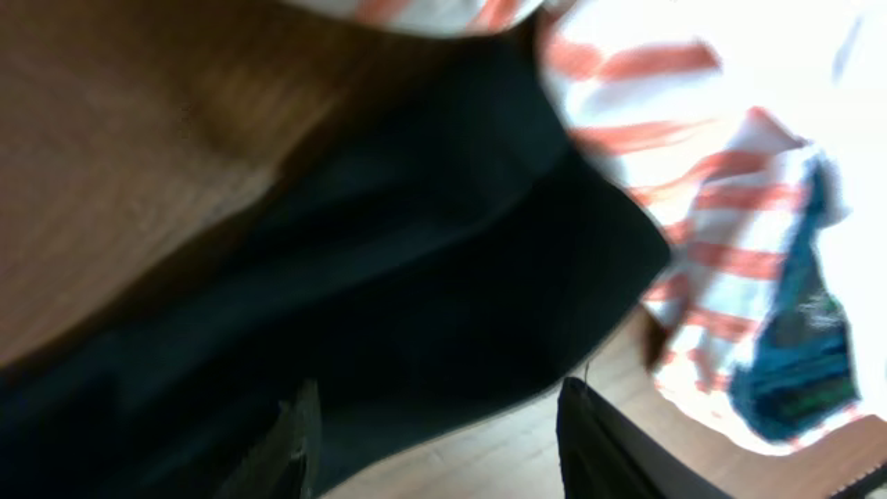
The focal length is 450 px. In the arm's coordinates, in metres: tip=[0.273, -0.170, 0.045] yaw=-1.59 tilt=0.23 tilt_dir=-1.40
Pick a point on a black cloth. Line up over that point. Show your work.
Black cloth: pixel (426, 283)
Where the gripper would land: (400, 289)
Error right in the picture ≈ 0.009 m
Error up in the picture ≈ 0.002 m
Picture right, in the arm's axes = (cos(yaw), sin(yaw)) = (cos(-1.59), sin(-1.59)) = (-0.019, -1.000)
Picture up, in the arm's axes = (-sin(yaw), cos(yaw)) = (1.000, -0.019)
Move = error right × picture right + error up × picture up = 0.009 × (-0.019, -1.000) + 0.002 × (1.000, -0.019) = (0.002, -0.009) m
Goal = tip + move = (0.273, -0.170) + (0.002, -0.009) = (0.275, -0.179) m
Distance to move = √(0.002² + (-0.009)²) = 0.009 m
Lined up before the move (within 0.02 m)? 0.009 < 0.02, so yes
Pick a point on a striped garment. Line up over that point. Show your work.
Striped garment: pixel (690, 88)
Where the gripper would land: (400, 289)
Error right in the picture ≈ 0.082 m
Error up in the picture ≈ 0.063 m
Picture right, in the arm's axes = (cos(yaw), sin(yaw)) = (cos(-1.59), sin(-1.59)) = (-0.019, -1.000)
Picture up, in the arm's axes = (-sin(yaw), cos(yaw)) = (1.000, -0.019)
Move = error right × picture right + error up × picture up = 0.082 × (-0.019, -1.000) + 0.063 × (1.000, -0.019) = (0.061, -0.083) m
Goal = tip + move = (0.273, -0.170) + (0.061, -0.083) = (0.334, -0.253) m
Distance to move = √(0.061² + (-0.083)²) = 0.103 m
Lined up before the move (within 0.02 m)? 0.103 ≥ 0.02, so no
